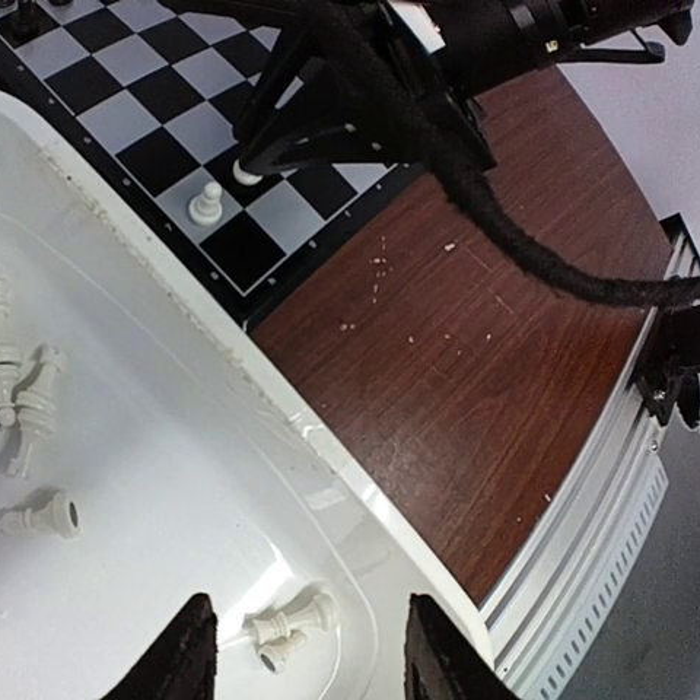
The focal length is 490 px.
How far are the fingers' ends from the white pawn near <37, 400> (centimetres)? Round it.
My estimate: 15 centimetres.
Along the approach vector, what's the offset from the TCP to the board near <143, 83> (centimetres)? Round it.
The board near <143, 83> is 20 centimetres ahead.
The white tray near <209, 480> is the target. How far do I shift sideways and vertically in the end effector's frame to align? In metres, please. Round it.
It's 0.05 metres left and 0.05 metres down.
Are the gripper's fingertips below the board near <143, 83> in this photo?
Yes.
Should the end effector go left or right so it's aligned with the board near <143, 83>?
Looks like left.
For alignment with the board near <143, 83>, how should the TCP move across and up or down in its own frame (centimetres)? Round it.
Go 9 centimetres left and 13 centimetres up.
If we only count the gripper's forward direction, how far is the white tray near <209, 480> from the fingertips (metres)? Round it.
It's 0.11 metres.
